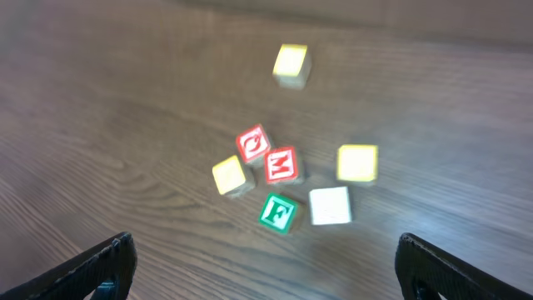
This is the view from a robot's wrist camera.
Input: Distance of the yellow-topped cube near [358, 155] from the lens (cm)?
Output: 23.2 centimeters
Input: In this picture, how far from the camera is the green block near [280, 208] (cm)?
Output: 24.2 centimeters
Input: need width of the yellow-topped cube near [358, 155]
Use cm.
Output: 3.2 centimeters
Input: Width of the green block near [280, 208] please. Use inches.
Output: 1.1 inches
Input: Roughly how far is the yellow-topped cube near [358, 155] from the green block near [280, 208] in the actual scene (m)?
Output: 0.083 meters
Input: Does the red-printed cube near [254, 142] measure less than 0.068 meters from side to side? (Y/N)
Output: Y
